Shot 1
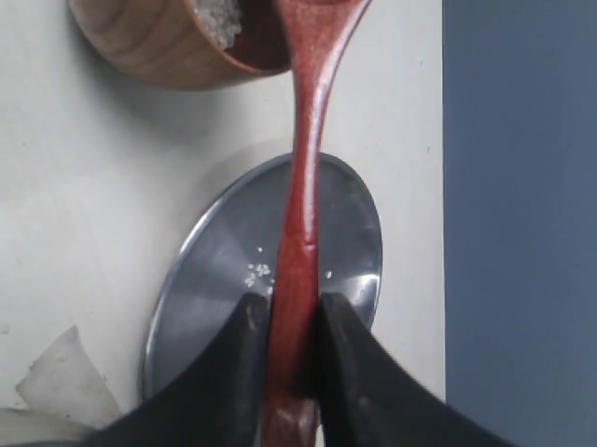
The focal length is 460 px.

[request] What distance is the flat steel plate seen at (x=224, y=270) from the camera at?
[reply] 24.7 cm
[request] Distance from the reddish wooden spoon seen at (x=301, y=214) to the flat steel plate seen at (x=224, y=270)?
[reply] 15.0 cm
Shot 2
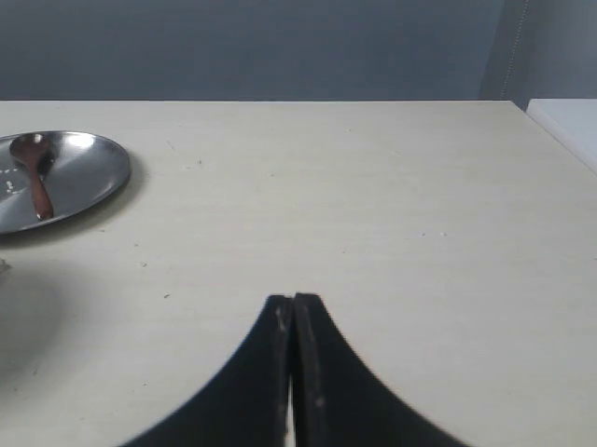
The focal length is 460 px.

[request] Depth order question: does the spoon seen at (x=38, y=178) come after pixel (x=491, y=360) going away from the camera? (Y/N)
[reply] Y
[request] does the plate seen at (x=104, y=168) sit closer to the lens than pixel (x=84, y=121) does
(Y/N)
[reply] Y
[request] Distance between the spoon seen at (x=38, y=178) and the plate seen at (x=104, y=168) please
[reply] 6.2 cm
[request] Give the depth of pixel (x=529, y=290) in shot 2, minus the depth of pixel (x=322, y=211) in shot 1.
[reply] 7.0 cm
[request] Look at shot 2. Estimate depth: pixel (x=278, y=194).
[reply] 46.9 cm
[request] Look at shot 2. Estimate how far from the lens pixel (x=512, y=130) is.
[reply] 60.2 cm
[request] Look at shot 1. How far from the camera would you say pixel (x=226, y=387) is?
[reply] 7.4 cm
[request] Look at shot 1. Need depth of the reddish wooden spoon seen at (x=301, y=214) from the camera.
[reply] 10.7 cm
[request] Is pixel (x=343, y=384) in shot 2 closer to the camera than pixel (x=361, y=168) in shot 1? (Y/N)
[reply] Y
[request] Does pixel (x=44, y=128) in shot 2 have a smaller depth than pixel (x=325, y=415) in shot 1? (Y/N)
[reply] N
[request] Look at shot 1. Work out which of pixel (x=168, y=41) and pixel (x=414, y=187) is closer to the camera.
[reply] pixel (x=168, y=41)
